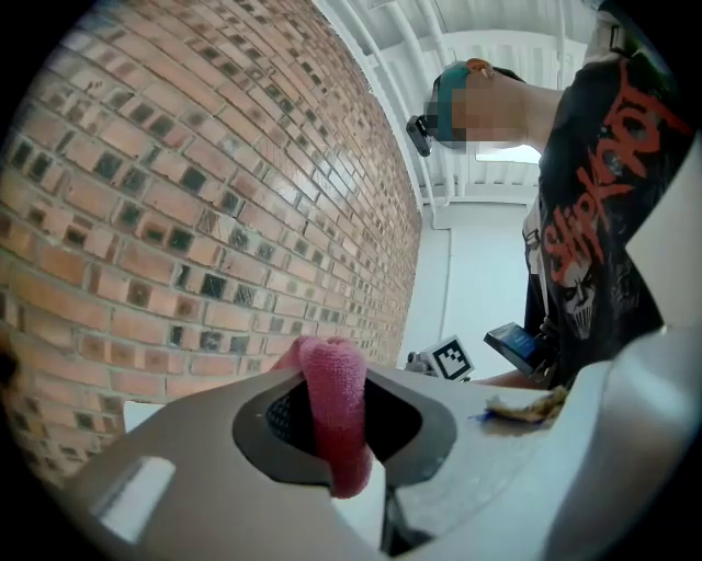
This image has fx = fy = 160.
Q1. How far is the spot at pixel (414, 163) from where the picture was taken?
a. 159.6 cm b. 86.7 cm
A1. a. 159.6 cm

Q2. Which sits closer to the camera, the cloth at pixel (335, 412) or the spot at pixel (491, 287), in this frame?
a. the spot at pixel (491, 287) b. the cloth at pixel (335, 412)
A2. b. the cloth at pixel (335, 412)

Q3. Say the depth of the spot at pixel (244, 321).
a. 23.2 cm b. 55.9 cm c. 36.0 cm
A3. c. 36.0 cm

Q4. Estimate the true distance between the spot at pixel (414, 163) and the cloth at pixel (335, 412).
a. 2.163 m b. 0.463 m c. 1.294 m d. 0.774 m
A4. a. 2.163 m

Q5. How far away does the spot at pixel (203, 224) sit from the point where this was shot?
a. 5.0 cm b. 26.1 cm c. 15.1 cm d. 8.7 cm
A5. b. 26.1 cm

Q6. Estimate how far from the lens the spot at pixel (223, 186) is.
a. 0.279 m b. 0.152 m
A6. a. 0.279 m

